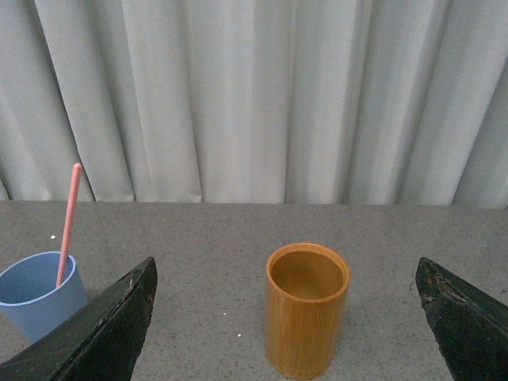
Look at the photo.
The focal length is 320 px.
Input: Should the hand be moved left or right to match up with the holder near (307, 309)?
Output: right
Input: What's the distance from my viewpoint to the holder near (307, 309) in m? Just the number.
Output: 0.290
Input: From what the wrist cam shows, up or down to be dead-on the holder near (307, 309)?
Output: down
